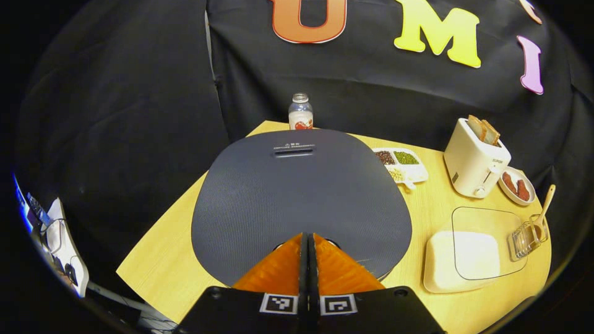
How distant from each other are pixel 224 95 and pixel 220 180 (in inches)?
27.49

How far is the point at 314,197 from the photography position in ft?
0.626

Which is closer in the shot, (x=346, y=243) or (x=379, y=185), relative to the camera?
(x=346, y=243)

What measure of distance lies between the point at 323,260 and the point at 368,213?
3.16 inches

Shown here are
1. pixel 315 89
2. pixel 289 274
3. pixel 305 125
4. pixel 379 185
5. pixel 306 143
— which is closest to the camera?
pixel 289 274

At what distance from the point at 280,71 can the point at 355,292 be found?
2.343 ft

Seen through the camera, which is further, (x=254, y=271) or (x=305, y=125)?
(x=305, y=125)

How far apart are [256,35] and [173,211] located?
68.1 cm

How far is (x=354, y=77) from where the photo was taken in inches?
21.90

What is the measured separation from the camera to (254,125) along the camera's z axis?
2.687 ft

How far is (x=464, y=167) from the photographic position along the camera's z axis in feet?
1.084

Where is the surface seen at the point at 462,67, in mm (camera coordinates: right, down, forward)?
(530, -364, 389)

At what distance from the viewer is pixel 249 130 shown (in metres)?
0.845

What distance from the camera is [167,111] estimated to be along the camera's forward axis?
0.614 m

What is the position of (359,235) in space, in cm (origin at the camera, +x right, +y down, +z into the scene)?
(5.3, 6.8, 15.5)

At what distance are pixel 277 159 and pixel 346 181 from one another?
0.281 feet

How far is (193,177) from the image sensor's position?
2.733 ft

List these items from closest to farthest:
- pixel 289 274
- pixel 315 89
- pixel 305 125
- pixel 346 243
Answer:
pixel 289 274 < pixel 346 243 < pixel 305 125 < pixel 315 89

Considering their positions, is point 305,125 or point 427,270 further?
point 305,125

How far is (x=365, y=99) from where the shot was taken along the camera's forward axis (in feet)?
1.950

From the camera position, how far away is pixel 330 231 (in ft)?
0.533

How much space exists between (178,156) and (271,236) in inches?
29.73

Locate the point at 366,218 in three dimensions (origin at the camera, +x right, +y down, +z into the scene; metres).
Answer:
(0.063, 0.054, 0.167)
